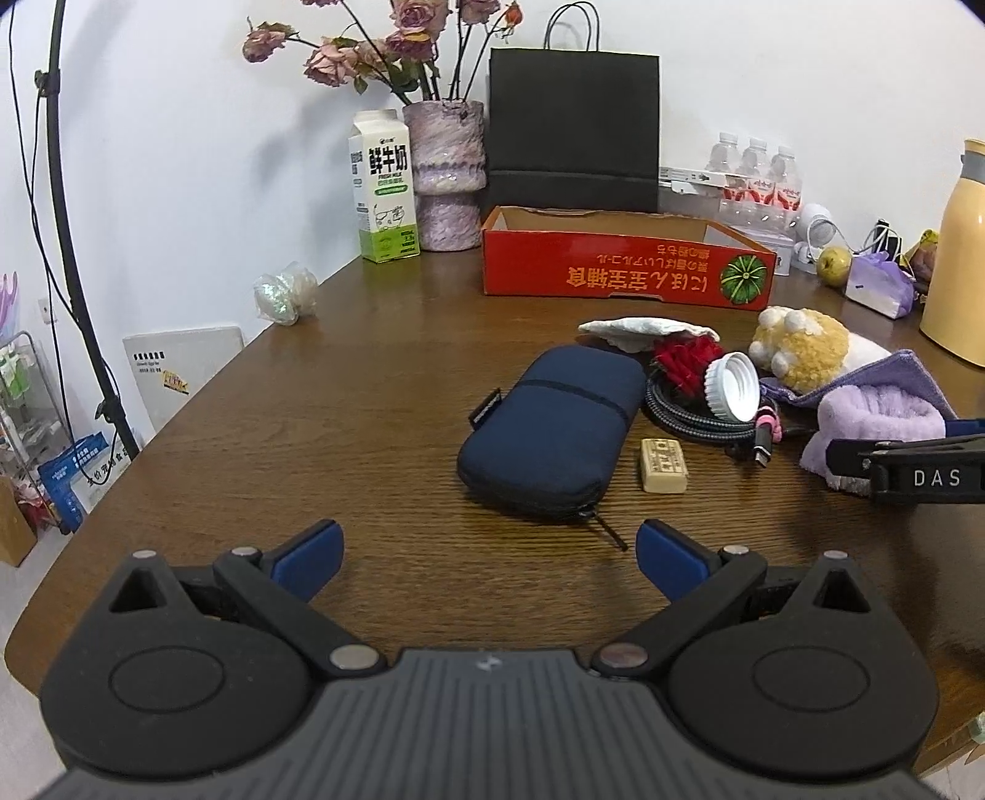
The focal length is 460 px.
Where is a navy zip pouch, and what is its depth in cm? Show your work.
Pixel: (554, 425)
Edges: (485, 401), (620, 455)
Size in pixels = sqrt((620 - 485)^2 + (455 - 401)^2) = 145 px
True size: about 7.3 cm
Distance from the camera = focal length * true size / size in pixels = 460 * 7.3 / 145 = 23.2 cm
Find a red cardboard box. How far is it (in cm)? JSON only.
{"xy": [622, 265], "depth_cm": 44.5}
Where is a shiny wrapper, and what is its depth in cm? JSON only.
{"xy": [287, 299], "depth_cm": 41.1}
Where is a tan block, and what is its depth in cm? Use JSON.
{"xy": [662, 465], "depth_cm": 21.6}
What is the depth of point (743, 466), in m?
0.228
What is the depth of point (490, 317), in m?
0.429
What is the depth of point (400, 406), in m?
0.294
